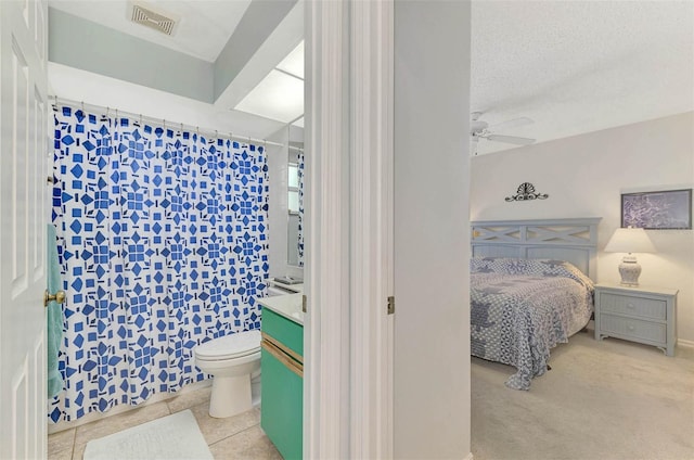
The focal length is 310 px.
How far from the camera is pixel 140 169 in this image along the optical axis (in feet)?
7.20

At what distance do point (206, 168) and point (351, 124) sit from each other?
1.83 metres

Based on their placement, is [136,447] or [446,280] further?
[136,447]

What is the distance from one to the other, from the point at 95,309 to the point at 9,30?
1.92m

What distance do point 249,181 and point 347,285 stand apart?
1.93 metres

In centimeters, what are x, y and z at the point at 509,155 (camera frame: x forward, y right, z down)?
(453, 234, -107)

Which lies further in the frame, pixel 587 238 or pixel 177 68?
pixel 587 238

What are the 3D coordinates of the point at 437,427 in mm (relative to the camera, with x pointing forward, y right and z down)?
(1273, 367, 802)

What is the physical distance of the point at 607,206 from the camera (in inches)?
144

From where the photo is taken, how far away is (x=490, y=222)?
15.5 ft

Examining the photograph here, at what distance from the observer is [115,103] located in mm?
2178

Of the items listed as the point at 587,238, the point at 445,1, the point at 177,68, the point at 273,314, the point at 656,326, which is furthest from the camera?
the point at 587,238

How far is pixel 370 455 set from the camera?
1004mm

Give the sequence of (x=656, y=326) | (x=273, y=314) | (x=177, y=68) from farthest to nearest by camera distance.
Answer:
(x=656, y=326)
(x=177, y=68)
(x=273, y=314)

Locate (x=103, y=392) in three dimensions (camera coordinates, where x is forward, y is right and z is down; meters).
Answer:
(2.01, -1.56, 1.04)

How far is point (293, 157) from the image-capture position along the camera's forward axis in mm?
2625

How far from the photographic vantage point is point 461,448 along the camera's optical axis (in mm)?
1407

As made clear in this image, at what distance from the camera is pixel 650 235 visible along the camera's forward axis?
3342 millimetres

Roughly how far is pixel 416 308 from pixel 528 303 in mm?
1851

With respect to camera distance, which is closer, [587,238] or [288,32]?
[288,32]

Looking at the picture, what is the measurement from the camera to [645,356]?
2.91 meters

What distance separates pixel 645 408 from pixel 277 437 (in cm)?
235

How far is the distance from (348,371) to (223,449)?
120cm
